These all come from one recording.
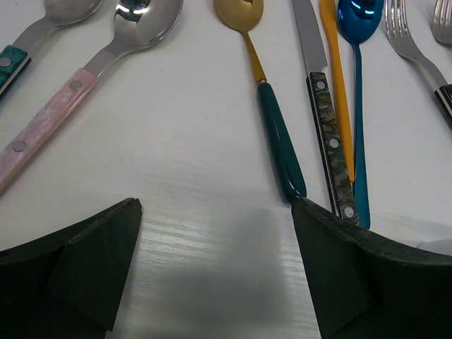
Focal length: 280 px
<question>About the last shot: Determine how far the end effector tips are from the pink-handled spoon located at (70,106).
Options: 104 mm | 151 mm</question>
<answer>104 mm</answer>
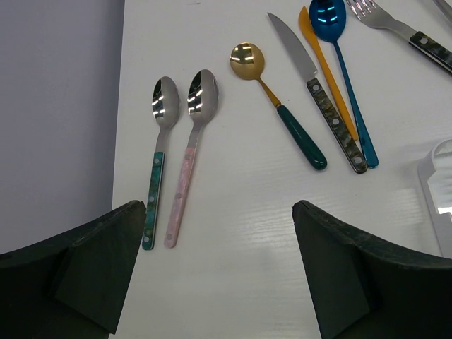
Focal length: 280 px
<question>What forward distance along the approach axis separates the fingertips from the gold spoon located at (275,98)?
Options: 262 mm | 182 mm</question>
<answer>182 mm</answer>
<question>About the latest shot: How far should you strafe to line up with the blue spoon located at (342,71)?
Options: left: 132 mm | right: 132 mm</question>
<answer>right: 132 mm</answer>
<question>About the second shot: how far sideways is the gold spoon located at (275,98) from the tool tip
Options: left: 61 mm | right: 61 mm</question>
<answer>right: 61 mm</answer>
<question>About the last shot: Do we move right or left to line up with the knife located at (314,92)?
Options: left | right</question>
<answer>right</answer>
